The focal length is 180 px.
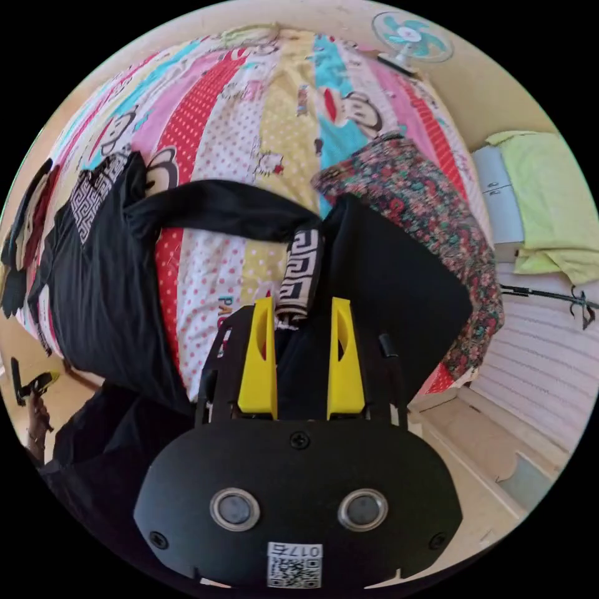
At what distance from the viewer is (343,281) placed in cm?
22.9

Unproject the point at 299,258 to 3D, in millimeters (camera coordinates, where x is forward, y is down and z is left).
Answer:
(213, -57, -5)

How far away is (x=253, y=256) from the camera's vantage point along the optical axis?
0.879ft

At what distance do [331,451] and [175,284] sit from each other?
30.8 cm

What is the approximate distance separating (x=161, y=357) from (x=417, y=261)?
1.553ft

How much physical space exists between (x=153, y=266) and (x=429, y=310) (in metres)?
0.480

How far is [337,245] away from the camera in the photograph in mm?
220

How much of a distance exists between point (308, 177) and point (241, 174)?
11.7 cm

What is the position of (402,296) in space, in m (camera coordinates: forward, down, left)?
(0.244, -0.014, -0.166)

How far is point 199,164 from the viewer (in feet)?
0.762

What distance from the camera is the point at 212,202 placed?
9.51 inches

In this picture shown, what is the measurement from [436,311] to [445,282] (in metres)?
0.057

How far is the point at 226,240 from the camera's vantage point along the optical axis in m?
0.258

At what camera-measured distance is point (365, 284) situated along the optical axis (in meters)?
0.235

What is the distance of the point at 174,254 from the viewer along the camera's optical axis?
0.807 feet

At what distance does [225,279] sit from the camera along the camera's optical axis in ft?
0.861

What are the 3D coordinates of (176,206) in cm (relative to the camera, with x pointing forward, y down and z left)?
(22.6, -16.5, 20.0)

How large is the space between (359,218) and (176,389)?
42.4 centimetres
